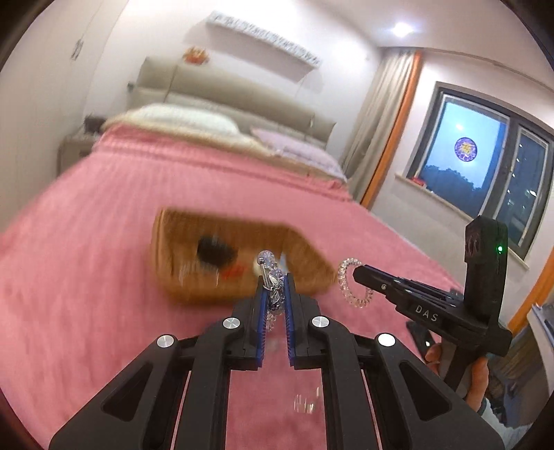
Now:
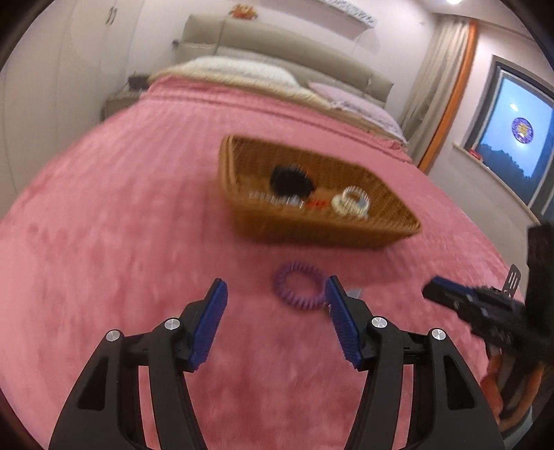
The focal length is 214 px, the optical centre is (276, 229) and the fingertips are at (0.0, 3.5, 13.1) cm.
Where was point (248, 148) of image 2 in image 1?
[179, 221]
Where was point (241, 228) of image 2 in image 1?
[172, 298]
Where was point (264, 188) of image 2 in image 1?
[192, 257]
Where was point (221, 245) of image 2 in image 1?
[158, 312]
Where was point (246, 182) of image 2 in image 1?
[179, 250]
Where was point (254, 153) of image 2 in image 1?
[184, 224]
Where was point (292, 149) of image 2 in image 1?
[218, 218]
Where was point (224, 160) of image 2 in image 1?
[155, 239]
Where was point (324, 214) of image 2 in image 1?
[235, 288]
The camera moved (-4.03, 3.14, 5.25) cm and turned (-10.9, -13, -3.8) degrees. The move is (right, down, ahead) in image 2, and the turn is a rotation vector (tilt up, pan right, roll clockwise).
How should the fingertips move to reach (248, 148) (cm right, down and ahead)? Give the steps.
Match in image 1: (179, 221)
Lens distortion: too large to triangulate
Estimated depth ≈ 30.6 cm
Right of the camera ≈ -4.2 cm
Down from the camera ≈ -12.3 cm
Offset = (right, down, depth) - fingertips = (-4.2, -12.3, 30.6) - (0.0, 3.5, 13.1) = (-4.2, -15.8, 17.5) cm
Between the fingers? no
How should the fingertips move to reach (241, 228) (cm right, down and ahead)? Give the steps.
Match in image 1: (172, 298)
Lens distortion: too large to triangulate
Estimated depth ≈ 22.3 cm
Right of the camera = (x - centre x) * depth / focal length = (241 - 276) * 22.3 / 214 = -3.6 cm
Down from the camera = (y - centre y) * depth / focal length = (228 - 229) * 22.3 / 214 = -0.1 cm
Offset = (right, down, depth) - fingertips = (-3.6, -0.1, 22.3) - (0.0, 3.5, 13.1) = (-3.6, -3.6, 9.2) cm
Between the fingers? no
